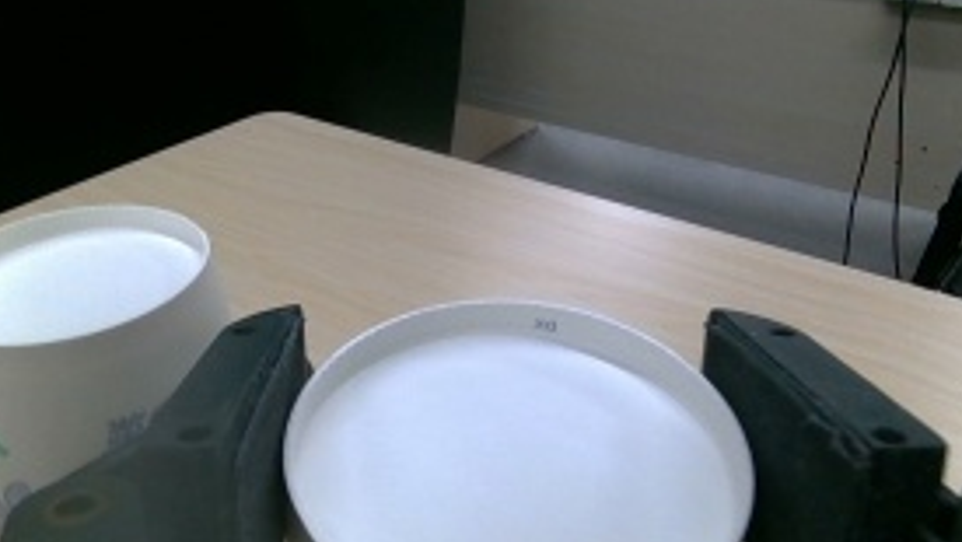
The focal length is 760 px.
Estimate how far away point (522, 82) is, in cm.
171.2
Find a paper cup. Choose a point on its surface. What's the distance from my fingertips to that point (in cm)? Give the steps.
Where the fingertips would meet: at (496, 361), depth: about 11.2 cm
Paper cup: at (515, 459), depth: about 8.4 cm
Ahead = object depth - fingertip depth = 8.4 - 11.2 = -2.8 cm
Right of the fingertips: about 0.0 cm
Down from the fingertips: about 0.9 cm
Straight-line distance = sqrt(ahead^2 + right^2 + down^2) = sqrt((-2.8)^2 + 0.0^2 + 0.9^2) = 2.9 cm
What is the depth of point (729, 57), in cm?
142.2
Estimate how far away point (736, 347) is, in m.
0.093
